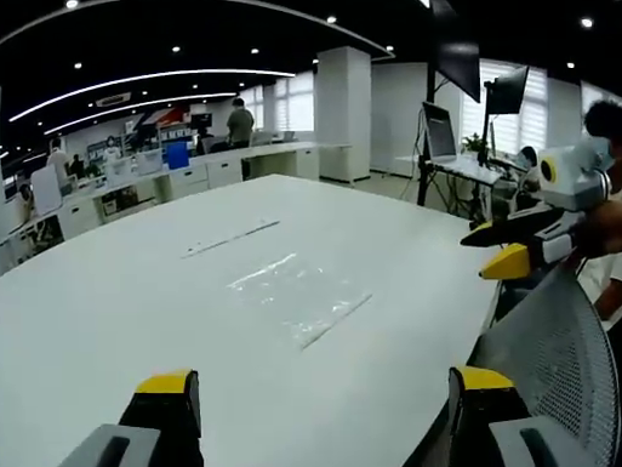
quick check: the spot at (117,167) or the spot at (149,240) closer to cam?
A) the spot at (117,167)
B) the spot at (149,240)
=> B)
Please determine how far apart the spot at (149,240) and the spot at (252,78) are.
A) 11 feet
B) 22 feet
=> B)
What is the distance between the spot at (473,149) and the spot at (358,360), measured point to point?
A) 3 feet
B) 10 feet
C) 5 feet
D) 1 foot
=> B)
Quick one: the spot at (358,360) or the spot at (334,64), which is farther out from the camera?
A) the spot at (358,360)
B) the spot at (334,64)
=> B)
Now find how far the spot at (117,167) is from the spot at (334,64).
A) 26 feet
B) 12 feet
C) 6 feet
=> B)
